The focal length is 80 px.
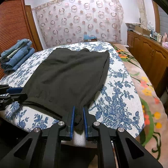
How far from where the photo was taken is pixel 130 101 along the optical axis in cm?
12.9

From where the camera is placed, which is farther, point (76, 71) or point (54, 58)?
point (54, 58)

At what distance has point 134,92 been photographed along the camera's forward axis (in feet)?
0.468

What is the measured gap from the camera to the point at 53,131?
0.061m

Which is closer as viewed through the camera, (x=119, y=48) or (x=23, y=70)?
(x=23, y=70)

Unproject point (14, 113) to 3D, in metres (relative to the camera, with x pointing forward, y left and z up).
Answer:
(0.142, 0.176, -0.072)

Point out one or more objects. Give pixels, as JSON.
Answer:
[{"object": "flowered rug", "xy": [150, 103]}, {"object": "slatted wooden wardrobe", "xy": [8, 25]}]

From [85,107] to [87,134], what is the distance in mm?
51

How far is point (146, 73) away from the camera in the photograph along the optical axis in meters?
1.149

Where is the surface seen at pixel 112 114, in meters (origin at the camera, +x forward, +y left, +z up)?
(0.119, -0.047, -0.048)

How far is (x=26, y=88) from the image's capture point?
18.2cm

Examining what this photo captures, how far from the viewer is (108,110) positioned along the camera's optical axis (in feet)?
0.415

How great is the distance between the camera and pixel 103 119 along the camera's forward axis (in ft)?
0.382

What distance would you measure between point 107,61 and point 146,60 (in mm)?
1397

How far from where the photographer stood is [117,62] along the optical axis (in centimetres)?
22.6

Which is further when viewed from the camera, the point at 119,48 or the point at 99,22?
the point at 99,22

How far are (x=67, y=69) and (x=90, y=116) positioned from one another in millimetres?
152

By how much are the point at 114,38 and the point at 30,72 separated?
2112 mm
